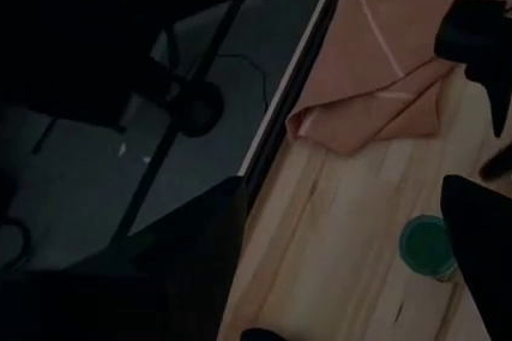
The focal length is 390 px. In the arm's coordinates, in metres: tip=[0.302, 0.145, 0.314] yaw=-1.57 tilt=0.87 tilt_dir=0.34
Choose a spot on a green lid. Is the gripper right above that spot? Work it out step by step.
Green lid: pixel (428, 249)
Spot straight below the gripper: (432, 272)
Offset right in the image ~ -0.001 m
Offset up in the image ~ 0.016 m
Image right, in the arm's axes = (cos(yaw), sin(yaw)) = (cos(-1.57), sin(-1.57)) = (0.001, -1.000)
Image up, in the arm's axes = (-sin(yaw), cos(yaw)) = (1.000, 0.001)
Move = offset right * image right + offset up * image up = -0.001 * (0.001, -1.000) + 0.016 * (1.000, 0.001) = (0.016, 0.001) m
New position = tip + move = (0.302, 0.145) + (0.016, 0.001) = (0.318, 0.146) m
Length of the move = sqrt(0.016**2 + 0.001**2) = 0.016 m
Lined up (within 0.02 m)? 0.016 < 0.02, so yes
